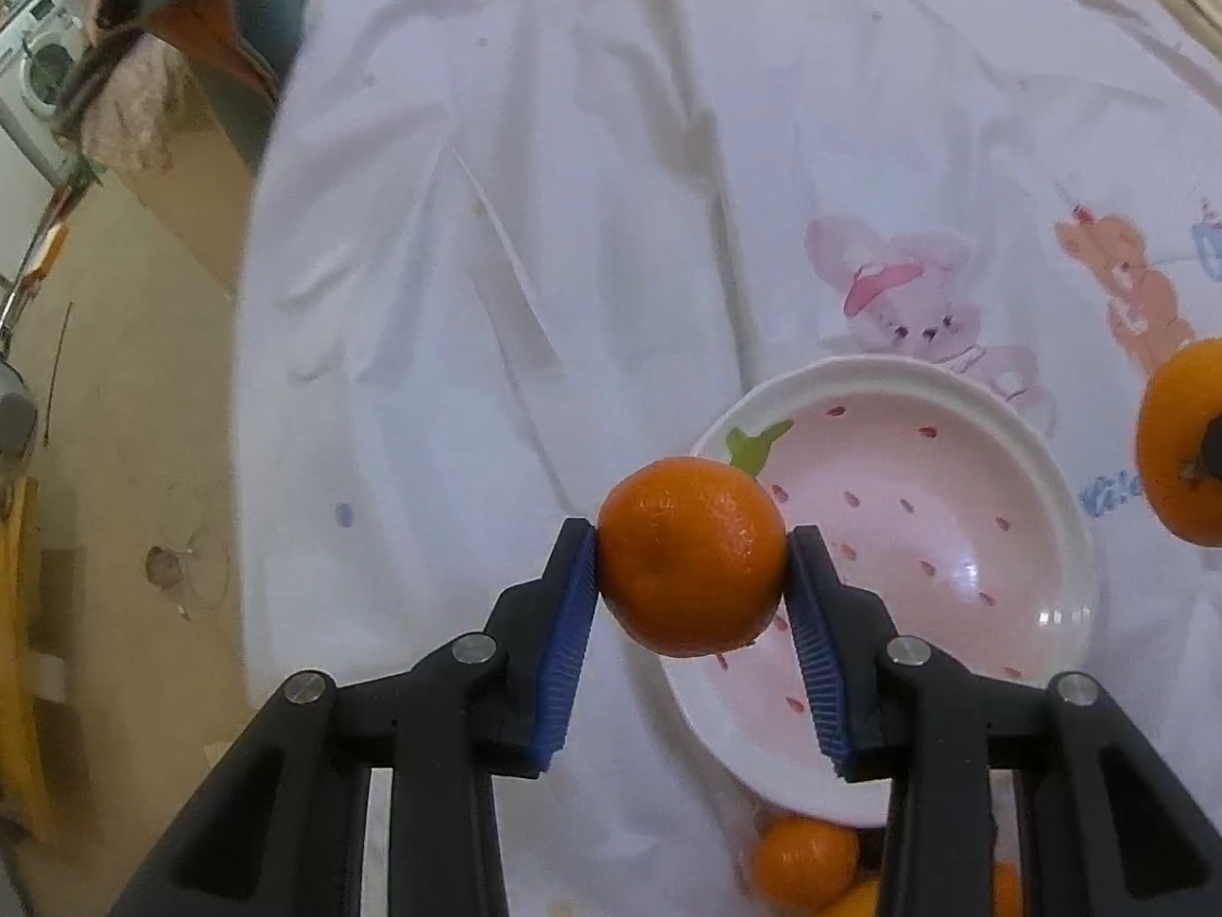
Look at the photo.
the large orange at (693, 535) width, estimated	3.7 cm
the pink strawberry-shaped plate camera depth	24.9 cm
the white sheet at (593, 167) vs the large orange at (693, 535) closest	The large orange
